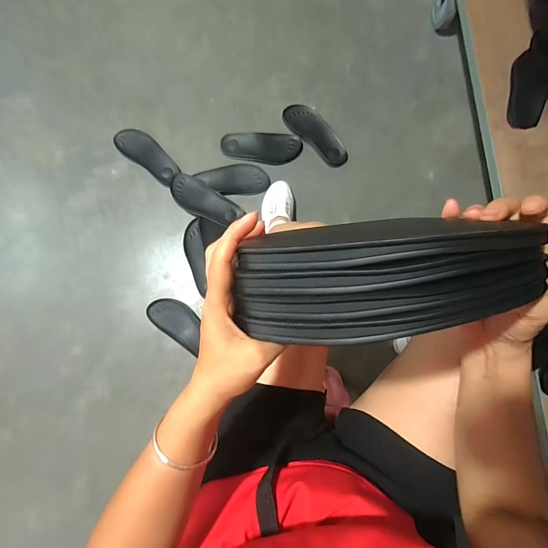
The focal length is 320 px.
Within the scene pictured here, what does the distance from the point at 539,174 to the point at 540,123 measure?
132 millimetres

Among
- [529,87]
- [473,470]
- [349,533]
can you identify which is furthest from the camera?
[529,87]

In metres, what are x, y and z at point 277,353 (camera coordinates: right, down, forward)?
(0.003, 0.062, 0.251)

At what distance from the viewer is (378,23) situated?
3.401ft

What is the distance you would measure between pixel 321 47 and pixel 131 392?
46.26 inches

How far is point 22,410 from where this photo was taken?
82.1 cm

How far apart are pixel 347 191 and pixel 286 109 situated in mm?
308

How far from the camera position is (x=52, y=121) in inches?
38.00

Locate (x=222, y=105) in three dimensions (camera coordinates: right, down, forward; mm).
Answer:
(-155, -512, 972)

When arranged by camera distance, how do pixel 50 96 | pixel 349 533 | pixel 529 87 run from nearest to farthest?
pixel 349 533, pixel 529 87, pixel 50 96

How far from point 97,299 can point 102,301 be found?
1.5cm

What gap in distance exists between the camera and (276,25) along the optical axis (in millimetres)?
1031

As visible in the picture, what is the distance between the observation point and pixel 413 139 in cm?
96.5

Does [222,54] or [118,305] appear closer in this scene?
[118,305]

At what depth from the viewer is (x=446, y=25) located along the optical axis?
3.120 feet

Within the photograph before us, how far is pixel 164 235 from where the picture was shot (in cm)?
91.2

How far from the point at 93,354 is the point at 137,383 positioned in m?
0.139

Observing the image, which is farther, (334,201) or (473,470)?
(334,201)

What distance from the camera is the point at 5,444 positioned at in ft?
2.682

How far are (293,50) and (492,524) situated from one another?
119.1 cm

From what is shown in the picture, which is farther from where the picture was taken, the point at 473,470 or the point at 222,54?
the point at 222,54

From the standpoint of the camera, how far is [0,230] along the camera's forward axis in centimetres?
91.5

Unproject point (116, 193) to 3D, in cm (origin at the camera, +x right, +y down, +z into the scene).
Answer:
(-46.6, -23.9, 94.6)
